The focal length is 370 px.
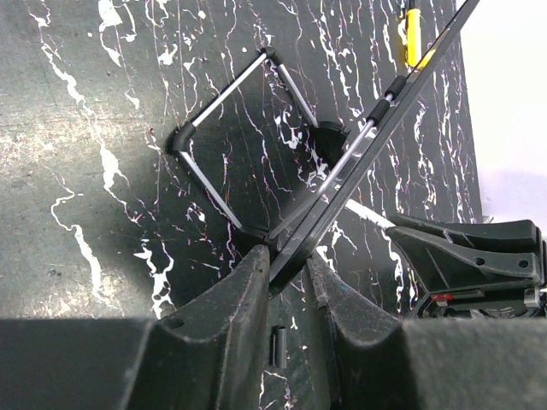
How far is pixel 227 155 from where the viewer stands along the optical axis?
1.107 feet

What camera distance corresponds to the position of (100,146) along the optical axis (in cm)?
26.5

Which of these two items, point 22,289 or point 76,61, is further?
point 76,61

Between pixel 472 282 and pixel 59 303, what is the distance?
32.7cm

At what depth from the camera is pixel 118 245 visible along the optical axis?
0.897 ft

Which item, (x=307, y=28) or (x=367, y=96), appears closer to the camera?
(x=307, y=28)

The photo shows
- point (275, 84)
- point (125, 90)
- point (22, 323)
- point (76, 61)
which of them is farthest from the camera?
point (275, 84)

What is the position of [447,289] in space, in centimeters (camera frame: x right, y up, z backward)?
(16.4, -7.9, -33.9)

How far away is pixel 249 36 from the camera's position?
0.354m

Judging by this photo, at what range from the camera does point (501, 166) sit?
764 millimetres

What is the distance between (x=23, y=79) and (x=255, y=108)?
0.186 metres

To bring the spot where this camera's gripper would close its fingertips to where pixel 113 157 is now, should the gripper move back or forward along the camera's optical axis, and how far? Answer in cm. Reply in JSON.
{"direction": "forward", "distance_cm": 12.2}

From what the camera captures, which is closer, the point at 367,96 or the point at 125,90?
the point at 125,90

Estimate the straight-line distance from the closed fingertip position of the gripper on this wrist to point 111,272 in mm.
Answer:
173

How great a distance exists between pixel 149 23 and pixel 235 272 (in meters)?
0.251

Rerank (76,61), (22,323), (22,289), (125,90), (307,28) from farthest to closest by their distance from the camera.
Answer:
1. (307,28)
2. (125,90)
3. (76,61)
4. (22,289)
5. (22,323)

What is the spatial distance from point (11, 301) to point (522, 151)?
0.850m

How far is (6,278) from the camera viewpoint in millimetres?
228

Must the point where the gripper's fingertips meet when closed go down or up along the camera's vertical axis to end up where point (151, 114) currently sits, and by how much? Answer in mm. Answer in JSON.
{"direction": "up", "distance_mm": 90}

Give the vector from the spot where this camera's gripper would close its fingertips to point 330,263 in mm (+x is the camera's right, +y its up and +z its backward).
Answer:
(63, -50, -288)

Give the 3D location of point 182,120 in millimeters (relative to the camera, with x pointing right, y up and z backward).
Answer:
(-74, 69, -307)

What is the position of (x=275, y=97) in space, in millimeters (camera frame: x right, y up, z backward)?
(3, 109, -376)

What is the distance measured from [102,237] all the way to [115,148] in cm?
6.4

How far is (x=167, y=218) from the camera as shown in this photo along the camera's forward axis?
0.299 m

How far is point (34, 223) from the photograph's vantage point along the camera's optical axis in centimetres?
23.8

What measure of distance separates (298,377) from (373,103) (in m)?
0.358

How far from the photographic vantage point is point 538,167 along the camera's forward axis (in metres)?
0.716
